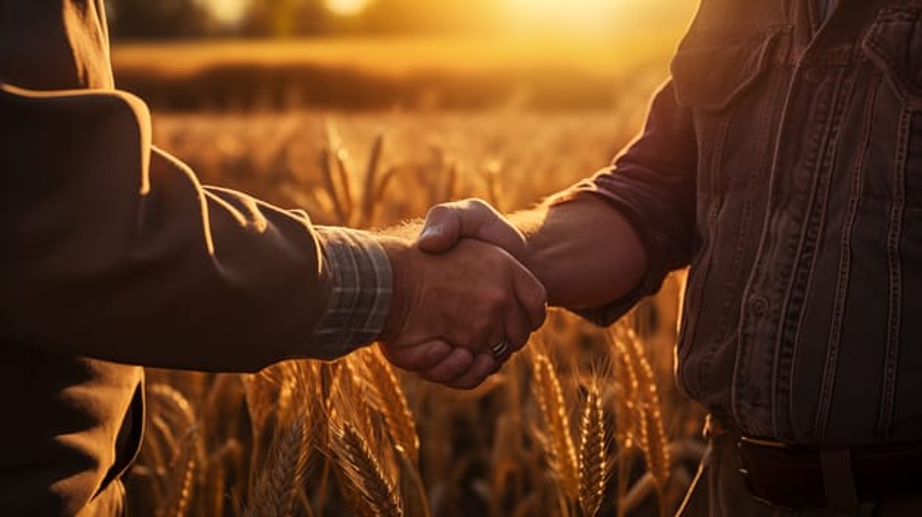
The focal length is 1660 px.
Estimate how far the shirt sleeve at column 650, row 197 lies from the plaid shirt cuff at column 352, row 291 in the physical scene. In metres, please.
0.29 m

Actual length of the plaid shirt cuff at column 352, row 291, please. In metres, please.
0.09 m

